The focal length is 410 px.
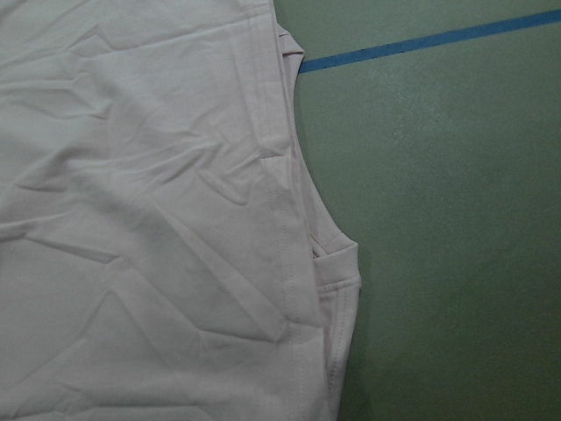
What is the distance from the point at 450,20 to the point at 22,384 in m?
0.371

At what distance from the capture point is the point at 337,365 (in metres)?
0.218

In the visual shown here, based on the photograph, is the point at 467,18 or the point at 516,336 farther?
the point at 467,18

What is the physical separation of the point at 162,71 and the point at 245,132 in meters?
0.096

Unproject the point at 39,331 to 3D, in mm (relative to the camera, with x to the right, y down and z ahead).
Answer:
(-154, 78, 257)

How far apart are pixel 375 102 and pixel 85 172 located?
0.699ft

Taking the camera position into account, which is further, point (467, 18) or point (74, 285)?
point (467, 18)

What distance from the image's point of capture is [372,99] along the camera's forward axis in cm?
27.7

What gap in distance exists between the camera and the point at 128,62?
0.331 m

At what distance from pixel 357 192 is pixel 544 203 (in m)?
0.106

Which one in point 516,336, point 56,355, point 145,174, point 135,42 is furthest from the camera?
point 135,42

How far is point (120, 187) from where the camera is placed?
0.286 m

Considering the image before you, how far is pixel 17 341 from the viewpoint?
0.257 meters

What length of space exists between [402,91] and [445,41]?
51 millimetres

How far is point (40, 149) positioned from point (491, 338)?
1.087 feet

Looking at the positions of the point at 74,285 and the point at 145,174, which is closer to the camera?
the point at 74,285

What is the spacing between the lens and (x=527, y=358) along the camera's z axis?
0.204m

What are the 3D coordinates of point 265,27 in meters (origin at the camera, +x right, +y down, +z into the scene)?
(-0.013, -0.143, 0.319)

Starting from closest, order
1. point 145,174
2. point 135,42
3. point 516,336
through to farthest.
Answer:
point 516,336 < point 145,174 < point 135,42

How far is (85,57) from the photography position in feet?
1.121

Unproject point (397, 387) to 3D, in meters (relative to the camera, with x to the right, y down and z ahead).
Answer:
(0.060, 0.092, 0.210)

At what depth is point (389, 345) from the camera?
0.714 feet

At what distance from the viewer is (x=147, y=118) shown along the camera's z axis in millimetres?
305
